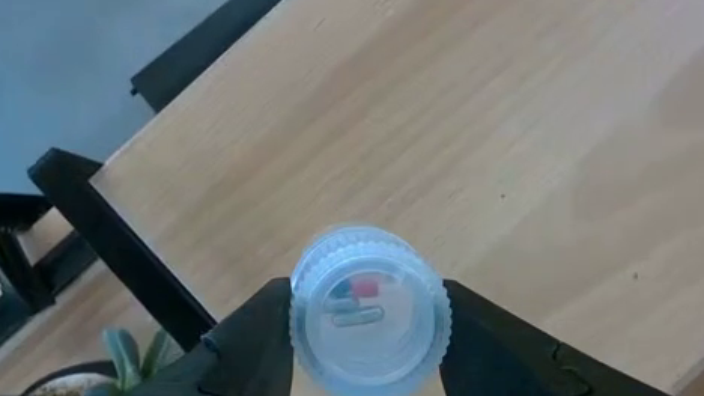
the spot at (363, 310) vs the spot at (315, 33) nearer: the spot at (363, 310)
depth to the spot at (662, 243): 176 mm
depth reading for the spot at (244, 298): 169 mm
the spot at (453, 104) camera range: 177 mm
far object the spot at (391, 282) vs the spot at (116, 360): the spot at (116, 360)
